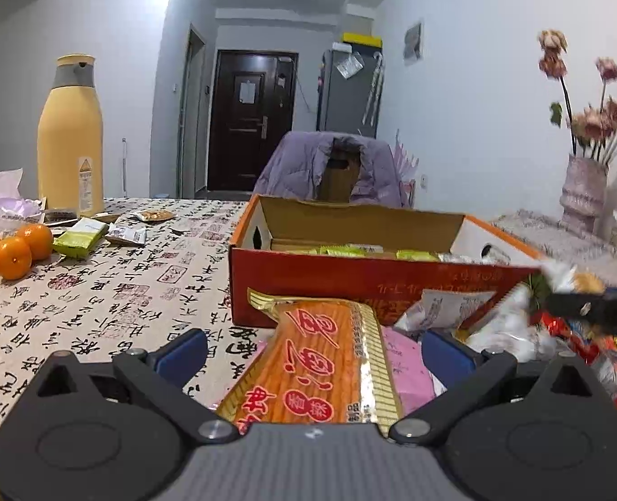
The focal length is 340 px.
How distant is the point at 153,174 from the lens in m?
2.62

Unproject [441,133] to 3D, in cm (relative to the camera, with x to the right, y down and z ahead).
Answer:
(76.1, -67.5, 175.3)

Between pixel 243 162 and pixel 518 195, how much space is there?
4085 millimetres

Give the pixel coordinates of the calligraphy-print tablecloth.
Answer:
[92, 309]

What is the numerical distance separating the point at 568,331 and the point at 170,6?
10.543 ft

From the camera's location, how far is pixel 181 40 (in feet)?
8.73

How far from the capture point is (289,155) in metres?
1.26

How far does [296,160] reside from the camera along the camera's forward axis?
125.8 centimetres

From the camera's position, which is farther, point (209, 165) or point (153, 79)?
point (209, 165)

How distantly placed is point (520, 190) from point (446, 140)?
723mm

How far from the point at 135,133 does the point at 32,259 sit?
99.59 inches

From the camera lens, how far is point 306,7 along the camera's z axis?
3.56m

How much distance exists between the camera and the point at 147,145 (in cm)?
244.6

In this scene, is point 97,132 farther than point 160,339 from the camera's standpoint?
Yes

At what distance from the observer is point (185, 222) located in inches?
21.73

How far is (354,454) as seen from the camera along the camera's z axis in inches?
2.04

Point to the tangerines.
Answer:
(6, 250)

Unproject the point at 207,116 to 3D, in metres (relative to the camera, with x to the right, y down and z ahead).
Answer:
(-1.419, -1.864, 4.307)

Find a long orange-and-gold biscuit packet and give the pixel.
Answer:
(318,362)

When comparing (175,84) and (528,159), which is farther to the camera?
(175,84)
